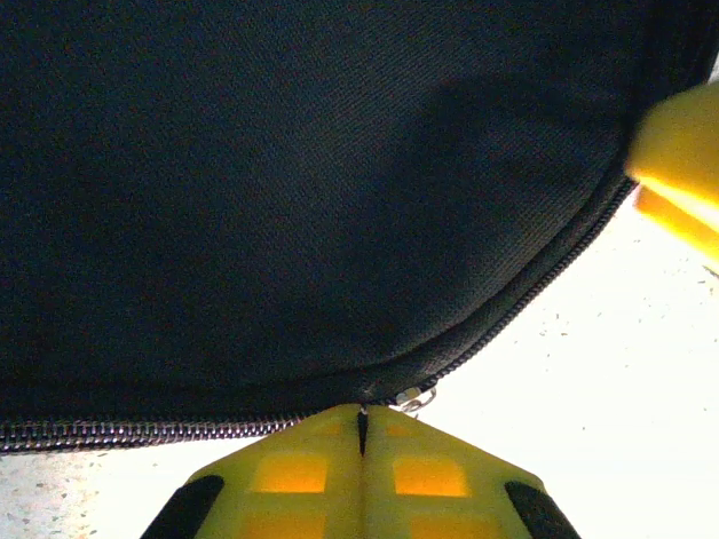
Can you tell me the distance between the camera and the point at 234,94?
0.462 feet

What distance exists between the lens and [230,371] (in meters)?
0.156

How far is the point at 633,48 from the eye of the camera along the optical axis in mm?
174

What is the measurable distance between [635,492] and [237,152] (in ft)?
0.877

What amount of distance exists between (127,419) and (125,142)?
88 millimetres

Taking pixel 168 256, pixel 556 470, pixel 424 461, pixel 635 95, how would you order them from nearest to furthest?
pixel 424 461, pixel 168 256, pixel 635 95, pixel 556 470

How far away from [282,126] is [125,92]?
0.156ft

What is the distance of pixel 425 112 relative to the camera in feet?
0.524

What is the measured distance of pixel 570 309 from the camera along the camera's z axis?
20.4cm

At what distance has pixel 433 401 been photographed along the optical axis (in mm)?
190

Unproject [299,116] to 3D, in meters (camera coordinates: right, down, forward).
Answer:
(-0.020, -0.051, 0.148)

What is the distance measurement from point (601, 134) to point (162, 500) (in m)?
0.218

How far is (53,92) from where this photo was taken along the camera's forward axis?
12.6cm

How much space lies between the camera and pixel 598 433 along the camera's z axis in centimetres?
22.5

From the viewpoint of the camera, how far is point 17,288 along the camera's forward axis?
136 mm

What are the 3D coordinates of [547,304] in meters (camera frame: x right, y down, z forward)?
(0.084, 0.016, 0.199)

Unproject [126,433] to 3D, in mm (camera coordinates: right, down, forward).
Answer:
(-76, 54, 145)

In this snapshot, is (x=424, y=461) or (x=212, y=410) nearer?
(x=424, y=461)

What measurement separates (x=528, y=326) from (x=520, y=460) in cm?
6.8

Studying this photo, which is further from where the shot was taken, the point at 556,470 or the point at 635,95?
the point at 556,470

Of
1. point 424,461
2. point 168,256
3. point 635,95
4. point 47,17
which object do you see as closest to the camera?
point 424,461

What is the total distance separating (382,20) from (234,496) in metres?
0.143

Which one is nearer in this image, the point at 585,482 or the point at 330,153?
the point at 330,153
